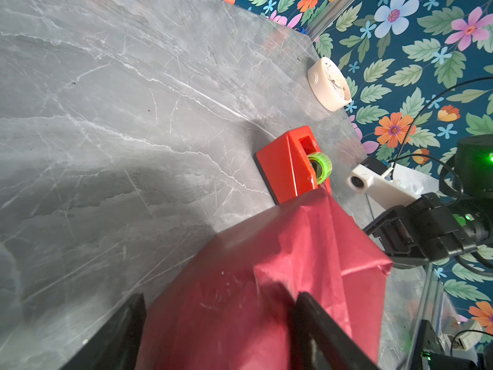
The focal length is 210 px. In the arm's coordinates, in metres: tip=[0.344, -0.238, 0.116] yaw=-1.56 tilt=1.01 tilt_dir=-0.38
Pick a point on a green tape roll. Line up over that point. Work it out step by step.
Green tape roll: at (320, 161)
Spot straight below the gripper: (219, 306)
Gap right in the image ≈ 0.174 m
Gap up in the image ≈ 0.145 m
Image right, in the arm's axes = (cos(yaw), sin(yaw)) = (cos(-1.56), sin(-1.56)) = (0.011, -1.000)
Image up, in the arm's axes = (-sin(yaw), cos(yaw)) = (1.000, 0.011)
Move = gap right × image right + gap up × image up = 0.174 × (0.011, -1.000) + 0.145 × (1.000, 0.011) = (0.147, -0.172) m
New position = tip + move = (0.344, -0.238) + (0.147, -0.172) = (0.491, -0.410) m
Length of the move = √(0.147² + (-0.172)²) = 0.226 m
Lined up to begin with (within 0.02 m)? 0.226 ≥ 0.02, so no
